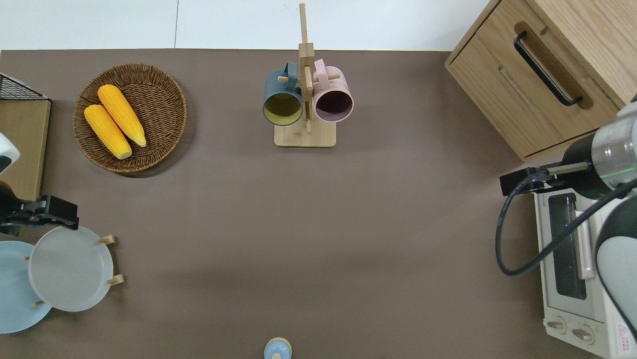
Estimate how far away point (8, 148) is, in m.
0.392
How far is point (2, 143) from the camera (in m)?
0.393
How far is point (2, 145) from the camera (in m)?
0.392
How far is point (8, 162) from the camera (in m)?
0.398
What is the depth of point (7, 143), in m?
0.396
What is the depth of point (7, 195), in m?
0.436
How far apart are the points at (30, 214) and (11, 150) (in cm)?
11.3
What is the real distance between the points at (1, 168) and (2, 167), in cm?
0.2
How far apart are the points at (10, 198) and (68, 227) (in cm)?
10.6
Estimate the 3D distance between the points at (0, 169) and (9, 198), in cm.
6.2
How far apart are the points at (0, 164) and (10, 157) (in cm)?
1.2
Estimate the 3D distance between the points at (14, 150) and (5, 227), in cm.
20.8
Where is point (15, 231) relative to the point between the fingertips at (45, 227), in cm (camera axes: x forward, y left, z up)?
-0.6, 4.2, -0.5
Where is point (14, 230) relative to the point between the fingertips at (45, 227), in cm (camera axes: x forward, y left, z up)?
-0.7, 4.2, -0.3
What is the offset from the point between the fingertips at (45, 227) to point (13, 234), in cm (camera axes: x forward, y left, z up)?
-1.1, 4.1, -0.9
